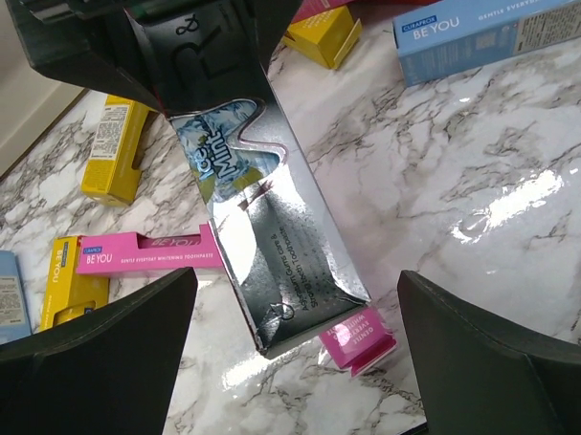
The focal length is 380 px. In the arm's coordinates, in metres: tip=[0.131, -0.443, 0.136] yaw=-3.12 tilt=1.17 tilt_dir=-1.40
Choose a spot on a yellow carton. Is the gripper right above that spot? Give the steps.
Yellow carton: pixel (73, 295)
Going straight down, the gripper lands at: (292, 281)
Offset right in the picture ≈ -0.240 m
Offset up in the picture ≈ 0.012 m (as if seen from straight overhead; perspective puts the point's pixel below the landing spot)
Picture right, in the arm's axes = (cos(yaw), sin(yaw)) = (cos(-3.12), sin(-3.12)) = (-1.000, -0.022)
Picture up, in the arm's axes = (-sin(yaw), cos(yaw)) = (0.022, -1.000)
Move = offset right × picture right + offset up × picture up = -0.240 × (-1.000, -0.022) + 0.012 × (0.022, -1.000) = (0.240, -0.007) m
Goal = tip + move = (0.131, -0.443) + (0.240, -0.007) = (0.371, -0.450) m
Distance to move = √(0.240² + (-0.007)²) = 0.240 m
Lined up (within 0.02 m)? 0.240 ≥ 0.02, so no
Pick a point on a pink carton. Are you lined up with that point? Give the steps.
Pink carton: pixel (109, 255)
Going straight down, the gripper lands at: (292, 281)
Offset right in the picture ≈ -0.198 m
Offset up in the picture ≈ 0.043 m
Picture right, in the arm's axes = (cos(yaw), sin(yaw)) = (cos(-3.12), sin(-3.12)) = (-1.000, -0.022)
Picture up, in the arm's axes = (-sin(yaw), cos(yaw)) = (0.022, -1.000)
Move = offset right × picture right + offset up × picture up = -0.198 × (-1.000, -0.022) + 0.043 × (0.022, -1.000) = (0.199, -0.039) m
Goal = tip + move = (0.131, -0.443) + (0.199, -0.039) = (0.330, -0.482) m
Distance to move = √(0.199² + (-0.039)²) = 0.203 m
Lined up (within 0.02 m)? 0.203 ≥ 0.02, so no
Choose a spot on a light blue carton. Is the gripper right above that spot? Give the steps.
Light blue carton: pixel (447, 37)
Going straight down, the gripper lands at: (292, 281)
Offset right in the picture ≈ 0.075 m
Offset up in the picture ≈ 0.162 m
Picture right, in the arm's axes = (cos(yaw), sin(yaw)) = (cos(-3.12), sin(-3.12)) = (-1.000, -0.022)
Picture up, in the arm's axes = (-sin(yaw), cos(yaw)) = (0.022, -1.000)
Move = offset right × picture right + offset up × picture up = 0.075 × (-1.000, -0.022) + 0.162 × (0.022, -1.000) = (-0.071, -0.164) m
Goal = tip + move = (0.131, -0.443) + (-0.071, -0.164) = (0.060, -0.607) m
Distance to move = √((-0.071)² + (-0.164)²) = 0.179 m
Lined up (within 0.02 m)? 0.179 ≥ 0.02, so no
